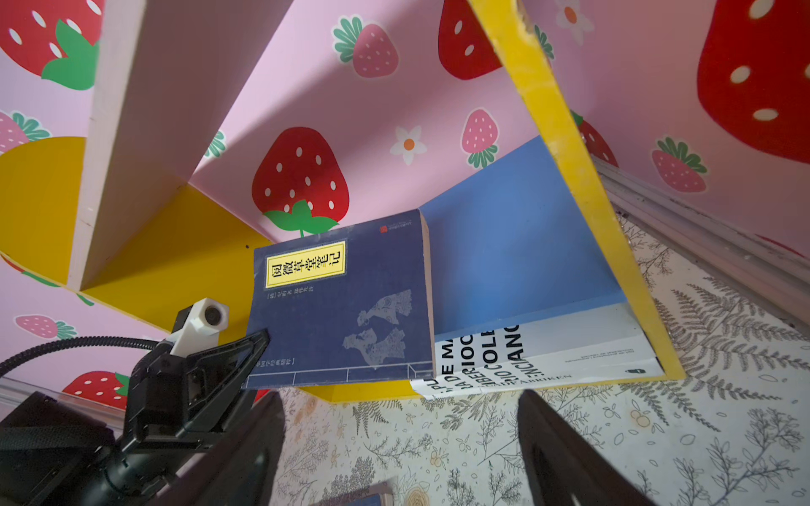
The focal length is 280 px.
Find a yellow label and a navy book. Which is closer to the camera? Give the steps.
Yellow label: at (319, 262), depth ~ 27.3 cm
Navy book: at (341, 306), depth ~ 24.8 cm
Depths: 24.8 < 27.3
Answer: navy book
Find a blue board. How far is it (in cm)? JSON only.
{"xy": [519, 266], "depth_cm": 25.2}
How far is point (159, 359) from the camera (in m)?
0.25
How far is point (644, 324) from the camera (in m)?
0.19
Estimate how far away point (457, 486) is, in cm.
31.7
